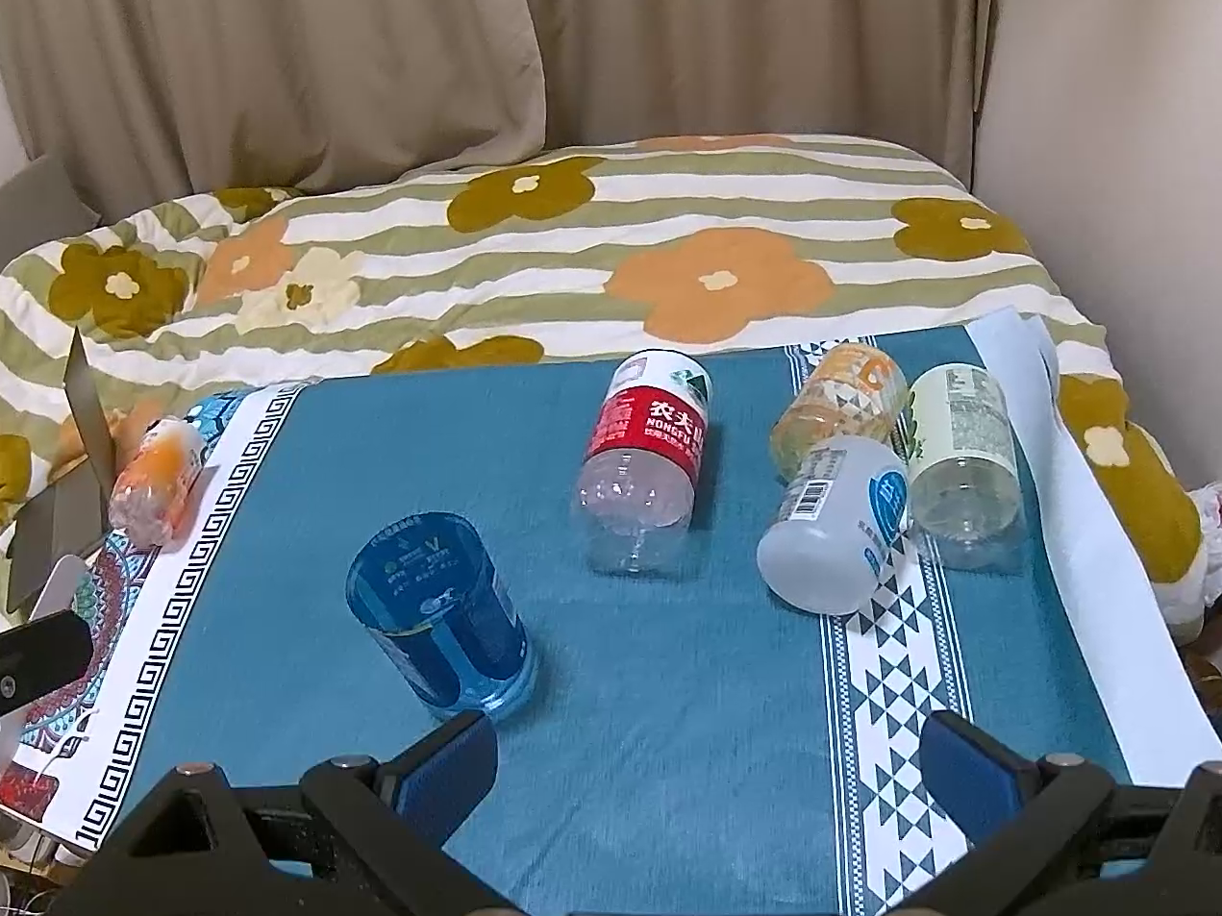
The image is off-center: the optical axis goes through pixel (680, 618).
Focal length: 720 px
Q1. Give the 3D coordinates of the blue cup relative to the camera origin, in m, with the axis convention x right, y up, z backward.
A1. (-0.132, -0.017, -0.320)

Q2. in camera coordinates (x right, y up, z backward), what is the position of the white bottle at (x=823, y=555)? use m.
A2. (0.054, -0.003, -0.320)

